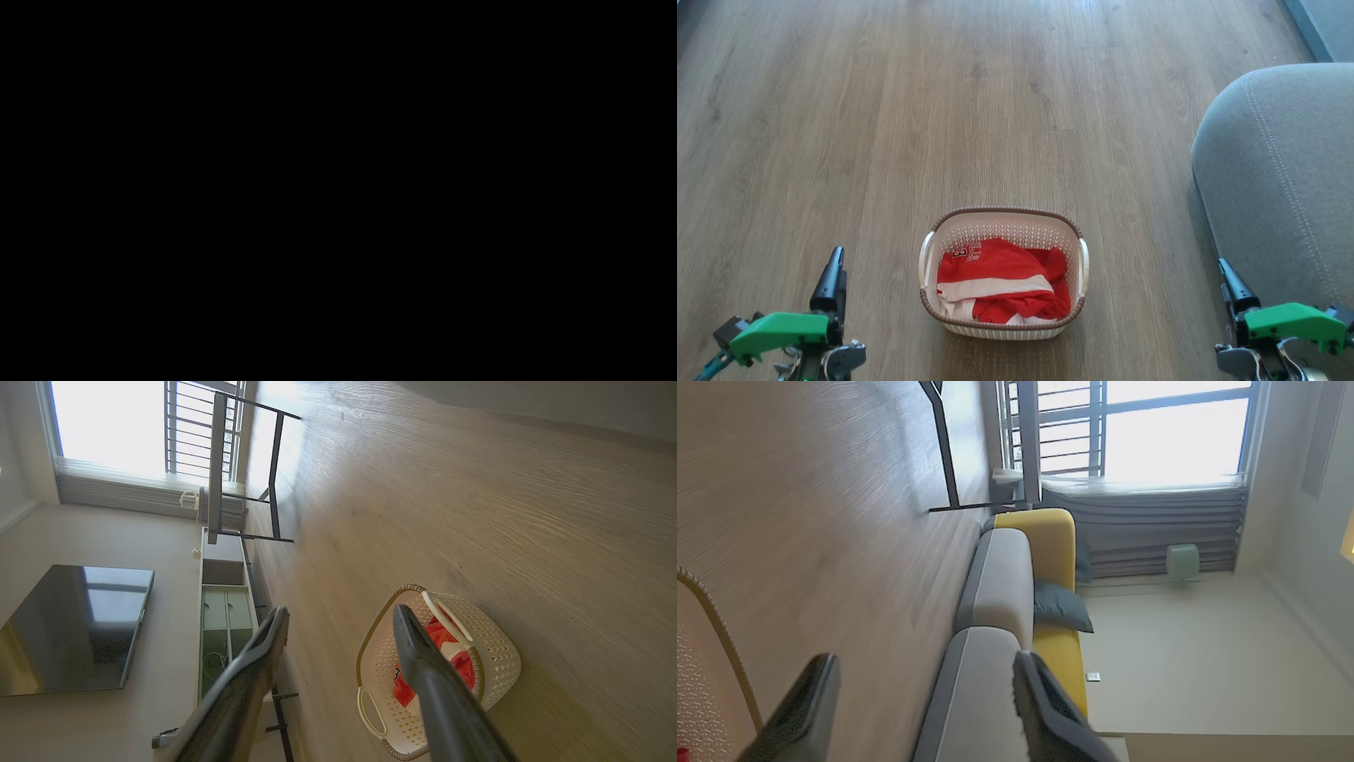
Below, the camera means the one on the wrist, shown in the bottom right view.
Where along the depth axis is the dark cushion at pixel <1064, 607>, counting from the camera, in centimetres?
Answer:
302.5 centimetres.
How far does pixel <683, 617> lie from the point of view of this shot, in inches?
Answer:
15.6 inches.
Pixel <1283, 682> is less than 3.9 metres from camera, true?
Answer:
Yes.
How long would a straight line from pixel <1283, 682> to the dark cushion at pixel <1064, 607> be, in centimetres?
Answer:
145.3 centimetres.
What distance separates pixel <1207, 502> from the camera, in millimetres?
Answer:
3976 millimetres.
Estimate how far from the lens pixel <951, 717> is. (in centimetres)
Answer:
147.1 centimetres.
